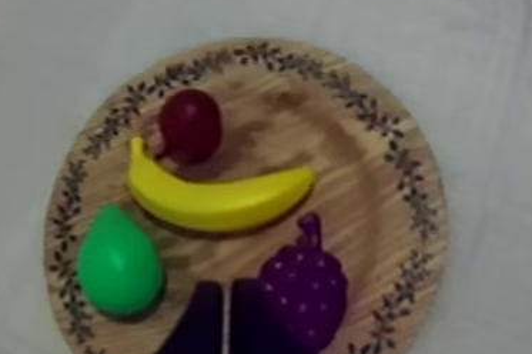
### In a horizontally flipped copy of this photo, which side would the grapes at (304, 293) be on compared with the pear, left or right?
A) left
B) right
A

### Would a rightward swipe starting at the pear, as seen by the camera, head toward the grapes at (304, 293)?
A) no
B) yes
B

